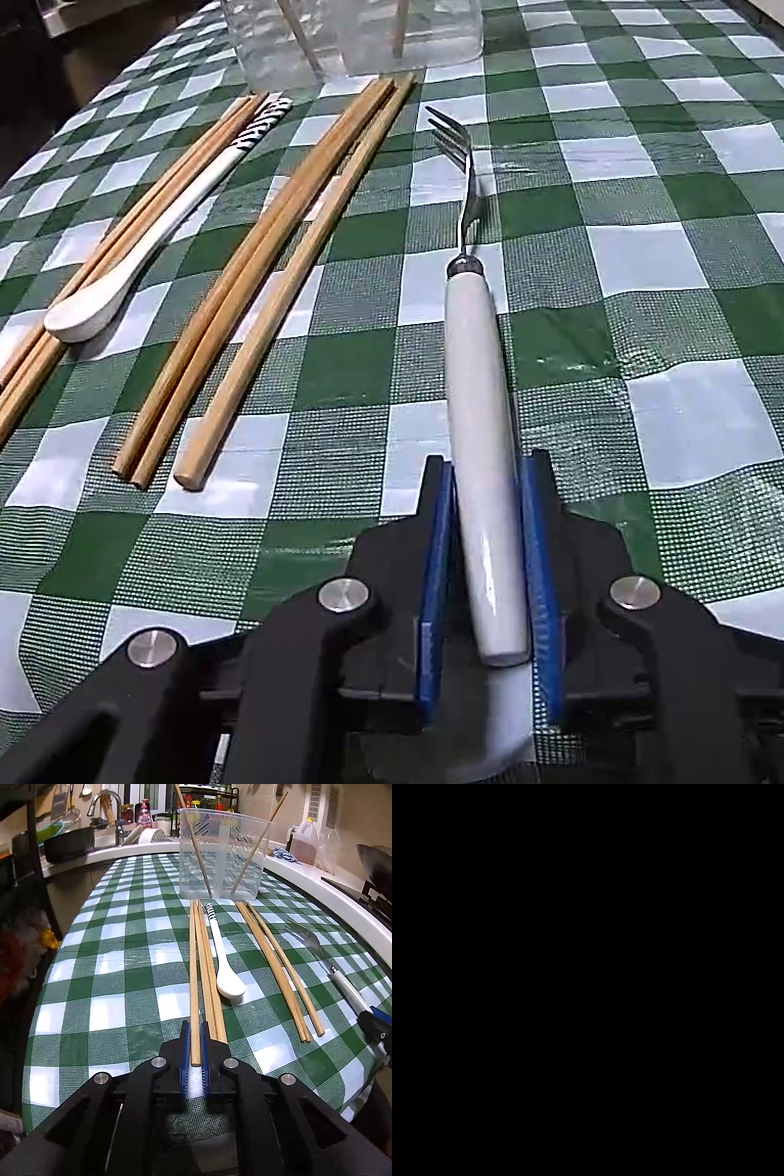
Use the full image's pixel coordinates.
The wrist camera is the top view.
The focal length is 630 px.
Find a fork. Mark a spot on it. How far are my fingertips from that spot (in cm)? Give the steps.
Where the fingertips would meet: at (488, 496), depth ≈ 12.9 cm
Fork: at (480, 371), depth ≈ 14.3 cm
Ahead = object depth - fingertip depth = 14.3 - 12.9 = 1.4 cm
Right of the fingertips ≈ -0.2 cm
Down from the fingertips ≈ -2.6 cm
Total distance = √(ahead² + right² + down²) = √(1.4² + (-0.2)² + (-2.6)²) = 3.0 cm
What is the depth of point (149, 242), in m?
0.217
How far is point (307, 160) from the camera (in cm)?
24.4
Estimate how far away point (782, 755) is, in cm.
5.5
